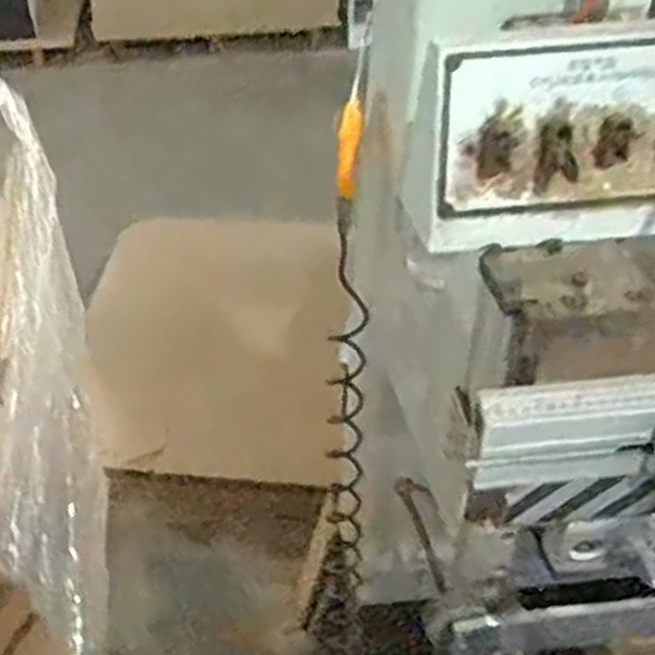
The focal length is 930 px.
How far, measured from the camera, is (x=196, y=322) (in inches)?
95.04

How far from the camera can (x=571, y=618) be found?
2.824ft

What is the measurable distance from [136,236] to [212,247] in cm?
21.3

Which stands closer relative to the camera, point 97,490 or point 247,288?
point 97,490

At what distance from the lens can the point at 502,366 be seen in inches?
30.53

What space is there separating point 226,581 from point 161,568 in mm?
143

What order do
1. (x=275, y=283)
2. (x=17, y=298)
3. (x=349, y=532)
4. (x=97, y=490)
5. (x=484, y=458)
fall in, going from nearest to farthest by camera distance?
1. (x=484, y=458)
2. (x=17, y=298)
3. (x=349, y=532)
4. (x=97, y=490)
5. (x=275, y=283)

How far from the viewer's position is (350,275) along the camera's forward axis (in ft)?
4.47

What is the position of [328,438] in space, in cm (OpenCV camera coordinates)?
(0.0, 28.7, 239.5)

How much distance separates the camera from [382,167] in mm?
1199

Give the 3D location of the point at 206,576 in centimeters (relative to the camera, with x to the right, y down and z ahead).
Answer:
(-26.0, 53.9, 196.3)

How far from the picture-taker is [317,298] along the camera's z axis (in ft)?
7.45

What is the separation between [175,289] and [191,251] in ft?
0.38

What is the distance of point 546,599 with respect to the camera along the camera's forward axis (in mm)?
924

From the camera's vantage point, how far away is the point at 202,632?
191.4 cm

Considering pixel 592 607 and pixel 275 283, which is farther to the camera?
pixel 275 283

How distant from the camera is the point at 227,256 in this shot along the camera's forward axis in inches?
91.28

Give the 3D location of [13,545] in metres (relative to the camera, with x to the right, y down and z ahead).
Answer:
(-0.376, 0.261, 1.068)

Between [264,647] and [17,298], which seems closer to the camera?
[17,298]

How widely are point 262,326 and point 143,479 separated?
0.54 meters

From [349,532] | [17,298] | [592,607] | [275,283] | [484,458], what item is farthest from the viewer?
[275,283]

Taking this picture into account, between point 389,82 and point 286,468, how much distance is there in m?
1.48

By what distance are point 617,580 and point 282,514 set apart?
3.880 ft
